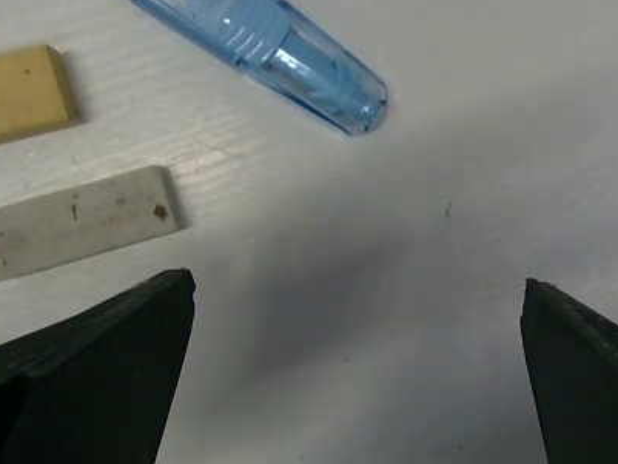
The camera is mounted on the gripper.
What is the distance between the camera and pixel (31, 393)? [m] about 0.088 m
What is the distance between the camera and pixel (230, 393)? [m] about 0.195 m
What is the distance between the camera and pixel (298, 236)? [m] about 0.193 m
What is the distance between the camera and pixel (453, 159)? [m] about 0.193 m
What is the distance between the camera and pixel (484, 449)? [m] about 0.200 m
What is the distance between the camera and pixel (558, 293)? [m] about 0.125 m
